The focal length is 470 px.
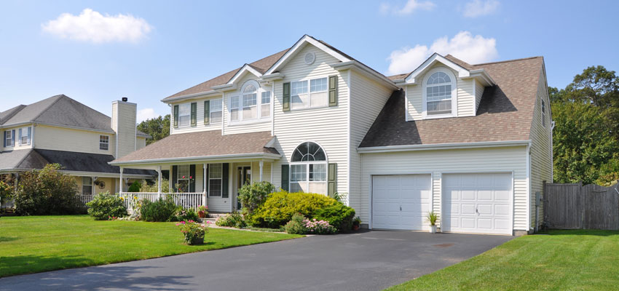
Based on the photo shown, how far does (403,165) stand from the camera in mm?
18406

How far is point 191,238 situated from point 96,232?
205 inches

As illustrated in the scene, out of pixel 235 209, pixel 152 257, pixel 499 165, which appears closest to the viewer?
pixel 152 257

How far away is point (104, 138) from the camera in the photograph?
115 ft

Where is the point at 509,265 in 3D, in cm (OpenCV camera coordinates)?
(408, 244, 966)

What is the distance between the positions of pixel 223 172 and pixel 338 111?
7.03m

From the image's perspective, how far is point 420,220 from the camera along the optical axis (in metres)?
18.0

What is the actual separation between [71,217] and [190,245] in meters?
14.3

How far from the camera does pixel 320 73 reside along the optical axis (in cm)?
1962

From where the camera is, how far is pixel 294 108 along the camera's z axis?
2017cm

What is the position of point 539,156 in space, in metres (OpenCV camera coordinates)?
(9.22, 0.42, 19.00)

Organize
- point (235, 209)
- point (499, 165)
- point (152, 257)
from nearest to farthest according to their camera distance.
point (152, 257) → point (499, 165) → point (235, 209)

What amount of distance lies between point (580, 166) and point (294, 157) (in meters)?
21.7

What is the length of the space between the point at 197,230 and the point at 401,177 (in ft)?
28.7

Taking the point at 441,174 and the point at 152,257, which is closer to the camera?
the point at 152,257

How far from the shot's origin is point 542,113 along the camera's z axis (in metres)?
20.2

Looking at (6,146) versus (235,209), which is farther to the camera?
(6,146)

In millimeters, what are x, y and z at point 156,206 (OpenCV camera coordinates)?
(-6686, 2684, 20656)

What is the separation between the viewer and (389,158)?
61.5 feet

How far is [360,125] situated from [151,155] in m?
11.0

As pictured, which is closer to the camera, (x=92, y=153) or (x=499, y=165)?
(x=499, y=165)

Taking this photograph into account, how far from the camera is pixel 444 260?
34.9 feet

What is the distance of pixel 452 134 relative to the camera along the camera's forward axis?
57.9 ft
